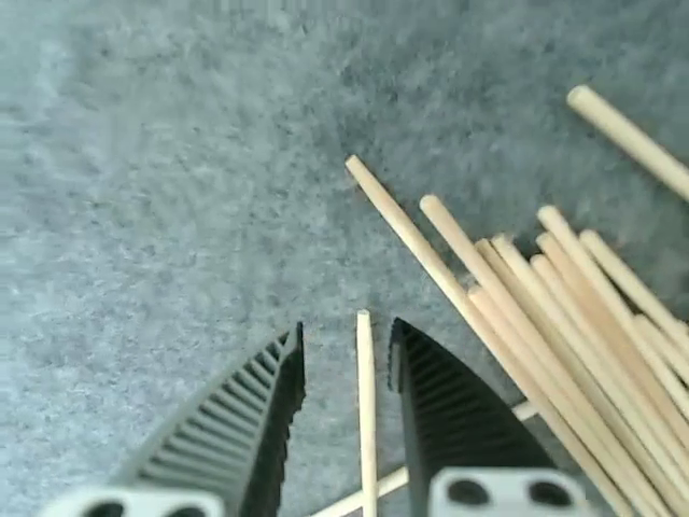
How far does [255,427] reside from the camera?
91 millimetres

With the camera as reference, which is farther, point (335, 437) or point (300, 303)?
point (335, 437)

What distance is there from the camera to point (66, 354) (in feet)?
0.558

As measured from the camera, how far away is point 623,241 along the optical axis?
0.514 ft

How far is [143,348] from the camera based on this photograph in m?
0.170

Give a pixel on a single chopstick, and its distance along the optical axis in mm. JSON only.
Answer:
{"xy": [366, 409], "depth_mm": 181}

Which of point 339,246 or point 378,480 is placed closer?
point 339,246

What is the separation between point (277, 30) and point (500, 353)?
0.122 metres

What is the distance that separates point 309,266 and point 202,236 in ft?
0.114

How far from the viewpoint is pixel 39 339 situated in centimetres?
16.7

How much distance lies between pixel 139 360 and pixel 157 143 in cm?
7.8

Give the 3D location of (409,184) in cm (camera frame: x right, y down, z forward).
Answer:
(2.0, -2.3, 14.7)

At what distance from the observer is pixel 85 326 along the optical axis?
0.165 meters

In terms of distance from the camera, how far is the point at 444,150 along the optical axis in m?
0.143

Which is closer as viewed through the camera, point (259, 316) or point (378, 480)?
point (259, 316)

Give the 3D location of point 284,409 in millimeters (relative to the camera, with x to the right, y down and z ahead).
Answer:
(-13, 33, 107)

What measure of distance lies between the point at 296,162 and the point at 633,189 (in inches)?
4.06

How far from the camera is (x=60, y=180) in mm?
144
